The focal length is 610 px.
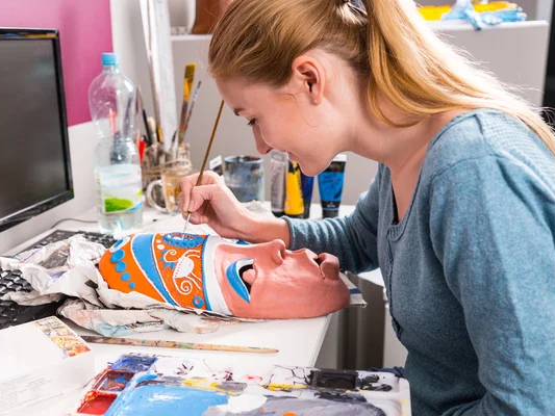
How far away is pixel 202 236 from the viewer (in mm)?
929

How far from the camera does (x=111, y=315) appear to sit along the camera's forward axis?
2.76 ft

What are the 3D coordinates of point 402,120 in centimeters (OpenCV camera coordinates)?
(16, -11, 78)

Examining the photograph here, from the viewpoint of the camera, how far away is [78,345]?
73 cm

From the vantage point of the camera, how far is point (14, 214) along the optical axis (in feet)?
3.49

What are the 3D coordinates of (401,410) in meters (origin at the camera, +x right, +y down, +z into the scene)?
(0.13, 0.22, 0.66)

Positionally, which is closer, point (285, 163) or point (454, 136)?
point (454, 136)

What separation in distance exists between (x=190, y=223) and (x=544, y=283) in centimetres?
69

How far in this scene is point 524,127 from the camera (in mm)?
701

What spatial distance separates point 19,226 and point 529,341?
3.35 feet

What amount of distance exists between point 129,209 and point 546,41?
113cm

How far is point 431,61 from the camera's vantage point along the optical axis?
0.77m

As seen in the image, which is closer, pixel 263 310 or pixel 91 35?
pixel 263 310

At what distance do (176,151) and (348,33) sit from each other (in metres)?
0.78

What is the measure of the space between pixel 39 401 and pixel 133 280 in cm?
23

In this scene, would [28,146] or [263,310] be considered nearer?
[263,310]

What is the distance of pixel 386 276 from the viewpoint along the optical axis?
0.89 meters

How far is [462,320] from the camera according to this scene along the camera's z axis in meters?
0.73

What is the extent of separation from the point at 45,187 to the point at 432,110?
768 millimetres

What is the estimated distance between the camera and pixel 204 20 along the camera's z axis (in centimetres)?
176

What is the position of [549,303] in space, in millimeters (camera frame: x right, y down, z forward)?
(260, 91, 584)

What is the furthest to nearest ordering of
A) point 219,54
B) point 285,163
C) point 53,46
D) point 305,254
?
point 285,163
point 53,46
point 305,254
point 219,54

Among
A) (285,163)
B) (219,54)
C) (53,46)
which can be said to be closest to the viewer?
(219,54)
